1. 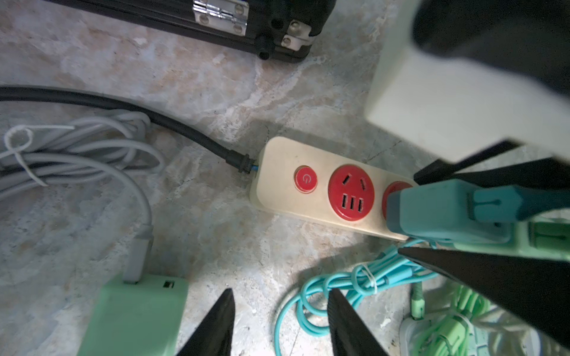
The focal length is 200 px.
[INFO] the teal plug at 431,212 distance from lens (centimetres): 11.1
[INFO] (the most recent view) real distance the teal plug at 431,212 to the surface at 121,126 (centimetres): 18.5
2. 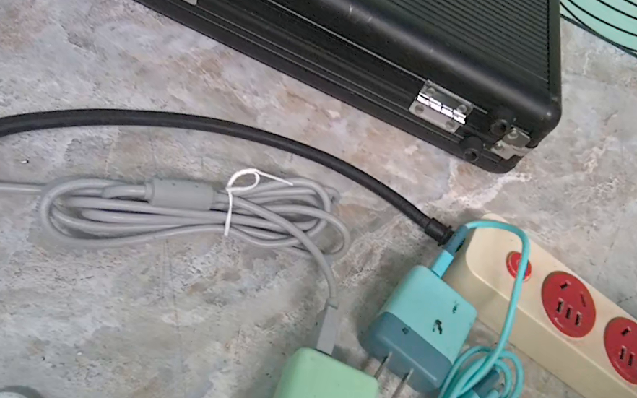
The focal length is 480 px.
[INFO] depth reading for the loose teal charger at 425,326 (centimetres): 22.5
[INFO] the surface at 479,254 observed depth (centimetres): 25.9
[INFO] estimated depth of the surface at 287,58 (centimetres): 29.8
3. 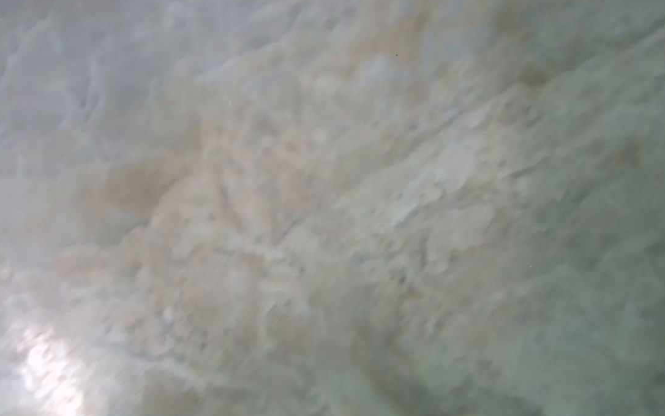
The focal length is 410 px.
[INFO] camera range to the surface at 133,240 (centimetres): 9.6
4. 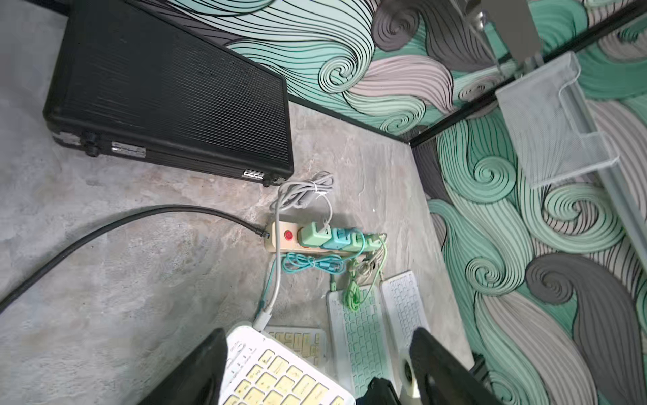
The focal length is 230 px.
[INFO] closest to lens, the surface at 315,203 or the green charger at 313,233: green charger at 313,233
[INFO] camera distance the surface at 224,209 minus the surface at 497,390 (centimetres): -33.5
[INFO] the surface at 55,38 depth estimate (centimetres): 30.3
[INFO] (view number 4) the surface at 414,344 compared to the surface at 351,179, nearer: surface at 414,344
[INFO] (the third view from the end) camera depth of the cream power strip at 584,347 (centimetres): 24.7
